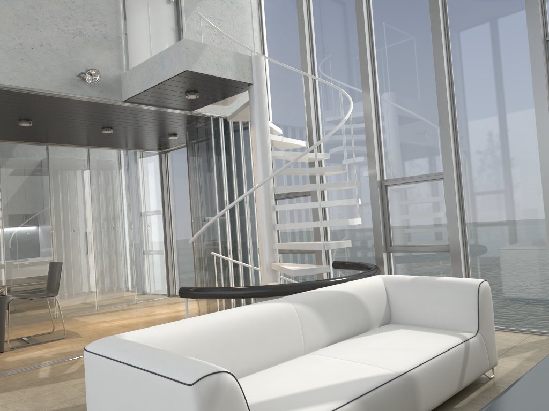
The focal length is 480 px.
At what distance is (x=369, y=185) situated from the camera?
559cm

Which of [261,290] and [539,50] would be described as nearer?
[261,290]

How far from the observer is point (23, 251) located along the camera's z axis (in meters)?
7.03

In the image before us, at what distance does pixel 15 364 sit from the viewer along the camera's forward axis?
4691mm

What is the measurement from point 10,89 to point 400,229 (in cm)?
431

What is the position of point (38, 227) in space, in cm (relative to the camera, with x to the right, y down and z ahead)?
(-356, 33, 719)

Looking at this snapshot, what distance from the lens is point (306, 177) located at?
643 centimetres

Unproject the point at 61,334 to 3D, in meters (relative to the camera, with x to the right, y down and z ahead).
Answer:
(-2.70, 1.64, 6.03)

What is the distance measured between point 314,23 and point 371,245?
9.87 feet

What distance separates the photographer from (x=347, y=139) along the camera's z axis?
594cm

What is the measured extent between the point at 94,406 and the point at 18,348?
3.92 m

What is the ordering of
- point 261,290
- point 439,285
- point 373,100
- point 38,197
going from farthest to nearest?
1. point 38,197
2. point 373,100
3. point 261,290
4. point 439,285

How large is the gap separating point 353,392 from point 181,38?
16.4 feet

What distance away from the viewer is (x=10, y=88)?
456 cm

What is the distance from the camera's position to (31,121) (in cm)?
592

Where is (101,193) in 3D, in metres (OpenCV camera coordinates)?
(-2.90, -0.19, 7.95)

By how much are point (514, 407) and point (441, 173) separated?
345 centimetres

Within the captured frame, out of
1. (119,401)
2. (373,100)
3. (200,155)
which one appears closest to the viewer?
(119,401)

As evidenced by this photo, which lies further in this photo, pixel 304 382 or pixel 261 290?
pixel 261 290

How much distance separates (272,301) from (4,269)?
5.45 meters

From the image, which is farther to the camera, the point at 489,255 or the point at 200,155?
the point at 200,155

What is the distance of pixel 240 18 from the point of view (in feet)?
22.0

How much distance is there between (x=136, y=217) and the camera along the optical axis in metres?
8.33
